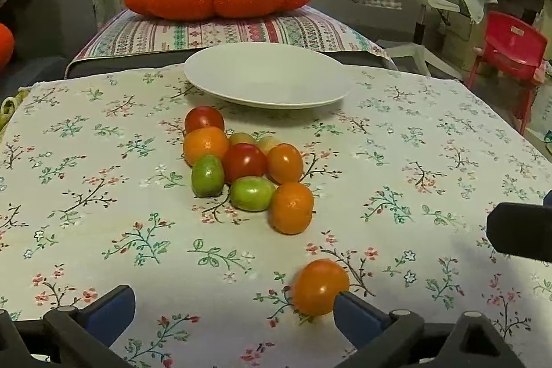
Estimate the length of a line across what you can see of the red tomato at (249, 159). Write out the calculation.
True size ≈ 3.6 cm
Edge pixels: (223, 166), (265, 156)
Size in the image = √((265 - 223)² + (166 - 156)²) = 43 px
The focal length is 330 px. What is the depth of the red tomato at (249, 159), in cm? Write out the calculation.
Distance from the camera = focal length · true size / size in the image = 330 · 3.6 / 43 = 27.6 cm
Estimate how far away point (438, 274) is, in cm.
20.6
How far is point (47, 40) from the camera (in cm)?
51.0
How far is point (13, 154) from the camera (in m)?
0.309
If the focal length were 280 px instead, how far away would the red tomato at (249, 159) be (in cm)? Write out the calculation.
Distance from the camera = focal length · true size / size in the image = 280 · 3.6 / 43 = 23.4 cm
